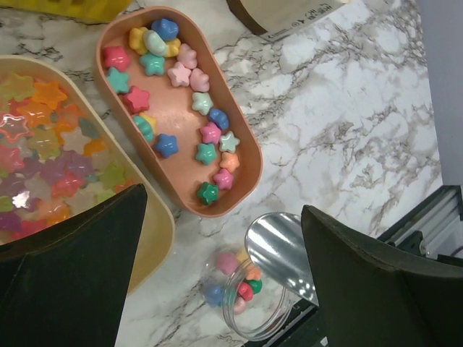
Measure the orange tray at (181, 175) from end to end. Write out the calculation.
True size ≈ 19.2 cm
Edge pixels: (123, 16), (236, 204)
Apparent size = √((236 − 123)² + (204 − 16)²) = 219 px
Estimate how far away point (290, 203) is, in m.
0.382
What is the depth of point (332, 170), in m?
0.429
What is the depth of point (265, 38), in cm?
34.9
